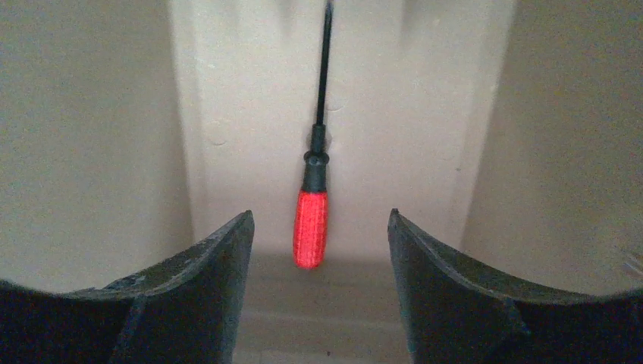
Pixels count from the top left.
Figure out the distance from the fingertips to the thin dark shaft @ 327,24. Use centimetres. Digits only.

11.6

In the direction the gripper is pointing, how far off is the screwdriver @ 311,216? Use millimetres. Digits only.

41

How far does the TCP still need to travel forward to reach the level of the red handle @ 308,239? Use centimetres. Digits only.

3.2

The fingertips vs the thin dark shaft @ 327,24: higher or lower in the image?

lower

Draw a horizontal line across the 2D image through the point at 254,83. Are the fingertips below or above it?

below

